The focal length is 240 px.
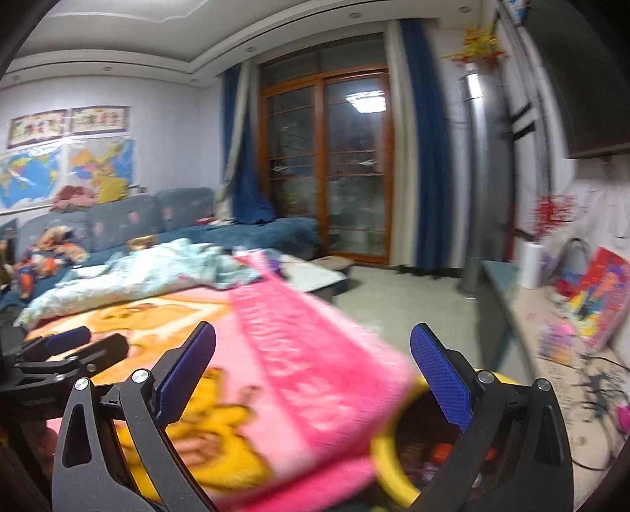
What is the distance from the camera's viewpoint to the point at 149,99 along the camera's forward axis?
2.185m

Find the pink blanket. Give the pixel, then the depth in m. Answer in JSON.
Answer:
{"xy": [284, 355], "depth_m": 0.357}

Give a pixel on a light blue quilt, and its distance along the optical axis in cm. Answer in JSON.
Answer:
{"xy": [150, 272], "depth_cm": 57.8}

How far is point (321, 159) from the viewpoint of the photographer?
2.534m

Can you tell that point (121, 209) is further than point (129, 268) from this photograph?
Yes

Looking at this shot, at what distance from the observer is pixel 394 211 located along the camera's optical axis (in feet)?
6.814

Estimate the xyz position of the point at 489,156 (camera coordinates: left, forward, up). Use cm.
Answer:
(-129.7, 130.4, 74.7)

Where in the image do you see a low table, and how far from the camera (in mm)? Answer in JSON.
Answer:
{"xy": [311, 276], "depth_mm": 1092}

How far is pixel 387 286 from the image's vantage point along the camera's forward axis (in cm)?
199.3

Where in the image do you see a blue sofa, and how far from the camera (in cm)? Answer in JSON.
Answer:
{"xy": [118, 221], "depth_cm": 194.3}

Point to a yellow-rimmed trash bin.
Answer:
(388,469)

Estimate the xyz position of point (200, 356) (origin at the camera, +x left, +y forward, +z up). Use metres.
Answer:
(0.049, 0.091, -0.042)

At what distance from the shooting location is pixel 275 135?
277.0 centimetres

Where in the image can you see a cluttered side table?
[567,355]

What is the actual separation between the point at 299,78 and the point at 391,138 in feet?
4.510

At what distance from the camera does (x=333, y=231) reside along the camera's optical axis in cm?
282.8

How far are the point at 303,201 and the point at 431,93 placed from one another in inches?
74.55

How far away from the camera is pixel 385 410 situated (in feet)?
0.815

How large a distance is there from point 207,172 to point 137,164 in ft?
3.688

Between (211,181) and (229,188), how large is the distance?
0.881 metres

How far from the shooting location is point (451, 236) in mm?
1950
